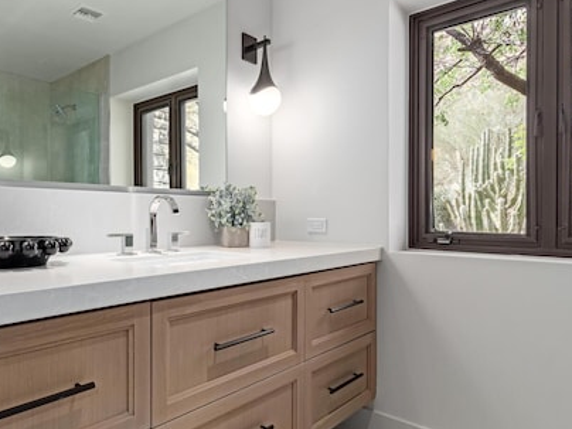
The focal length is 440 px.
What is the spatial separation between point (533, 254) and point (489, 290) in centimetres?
23

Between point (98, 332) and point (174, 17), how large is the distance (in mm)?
1522

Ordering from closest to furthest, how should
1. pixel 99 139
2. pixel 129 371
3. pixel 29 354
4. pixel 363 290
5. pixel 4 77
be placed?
pixel 29 354 < pixel 129 371 < pixel 4 77 < pixel 99 139 < pixel 363 290

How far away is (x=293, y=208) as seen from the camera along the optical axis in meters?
2.37

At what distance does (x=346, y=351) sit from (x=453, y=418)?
51 cm

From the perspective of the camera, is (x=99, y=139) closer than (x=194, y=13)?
Yes

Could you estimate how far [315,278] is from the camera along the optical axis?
1589 millimetres

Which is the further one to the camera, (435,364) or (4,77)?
(435,364)

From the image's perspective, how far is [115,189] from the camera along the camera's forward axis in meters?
1.69

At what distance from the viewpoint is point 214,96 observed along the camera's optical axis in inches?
83.7

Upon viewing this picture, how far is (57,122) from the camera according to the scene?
4.98 ft

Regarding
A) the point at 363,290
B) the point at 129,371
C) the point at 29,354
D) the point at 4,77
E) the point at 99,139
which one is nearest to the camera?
the point at 29,354

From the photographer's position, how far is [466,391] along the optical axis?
184 cm

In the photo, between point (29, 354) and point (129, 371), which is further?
point (129, 371)

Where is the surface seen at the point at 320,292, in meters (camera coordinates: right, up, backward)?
(0.12, -0.28, -1.63)

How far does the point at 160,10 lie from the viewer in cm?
186

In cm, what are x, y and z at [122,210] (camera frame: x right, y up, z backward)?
(-65, 2, -170)

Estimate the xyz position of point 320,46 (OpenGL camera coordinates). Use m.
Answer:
(0.17, 0.85, -2.26)

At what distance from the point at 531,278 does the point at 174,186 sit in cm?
144

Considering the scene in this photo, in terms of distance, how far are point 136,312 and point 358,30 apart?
172cm

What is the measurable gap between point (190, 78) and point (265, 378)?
4.46 ft

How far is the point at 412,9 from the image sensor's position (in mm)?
2132

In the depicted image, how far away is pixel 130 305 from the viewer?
3.20 feet
